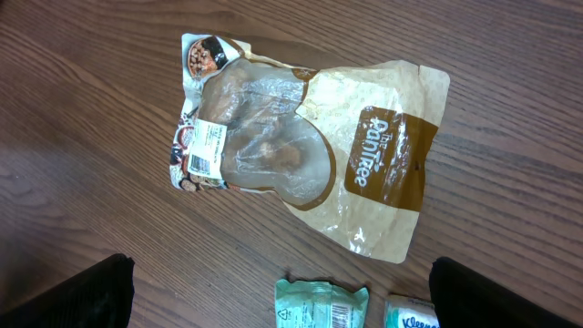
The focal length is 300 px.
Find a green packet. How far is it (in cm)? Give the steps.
Position in the image: (316, 304)
Opposite edges: (275, 303), (367, 303)
Size in pixels = 367 - 275 = 92 px
Real size: about 7.8 cm
Distance = focal length * real size / size in pixels = 300 * 7.8 / 92 = 25.4 cm
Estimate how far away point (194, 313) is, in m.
0.302
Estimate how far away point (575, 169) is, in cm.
21.4
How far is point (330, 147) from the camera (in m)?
0.234
